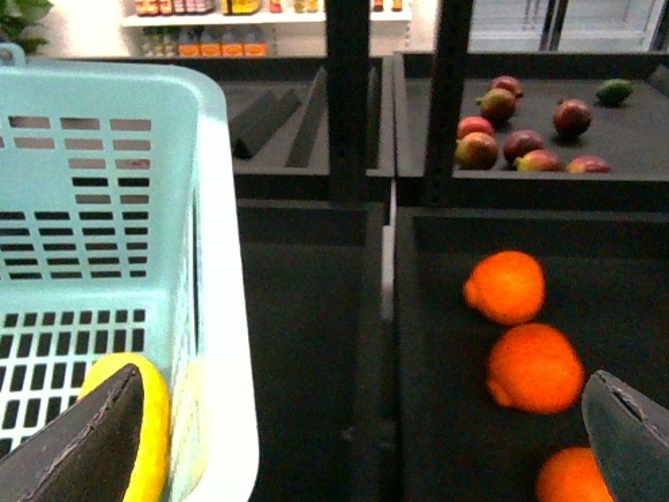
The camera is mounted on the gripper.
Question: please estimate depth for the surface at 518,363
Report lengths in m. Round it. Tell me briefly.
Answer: In camera coordinates, the surface at 518,363 has a depth of 0.54 meters.

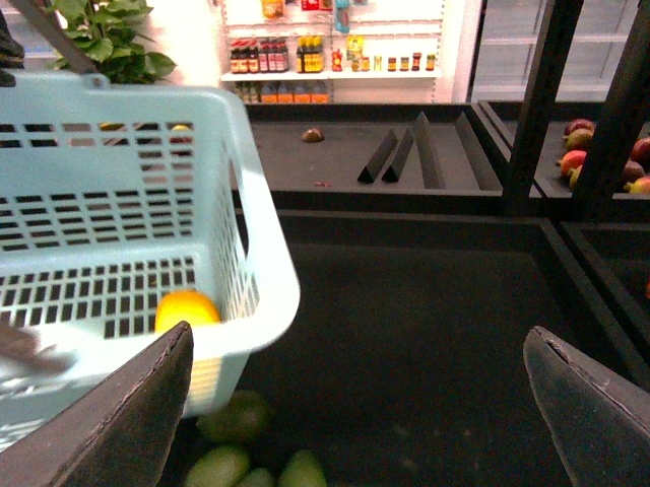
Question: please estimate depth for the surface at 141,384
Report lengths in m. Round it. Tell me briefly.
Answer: In camera coordinates, the surface at 141,384 has a depth of 0.07 meters.

